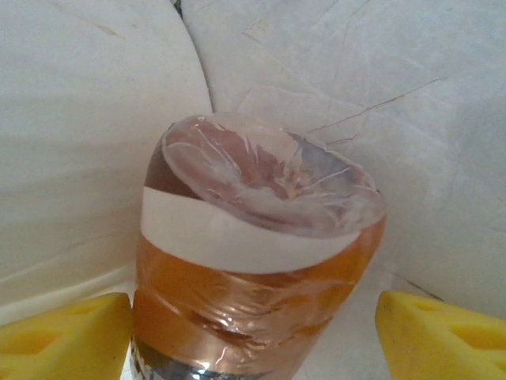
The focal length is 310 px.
* **fingertip distance (the orange-brown label at 253,261) (centimeters):** 4
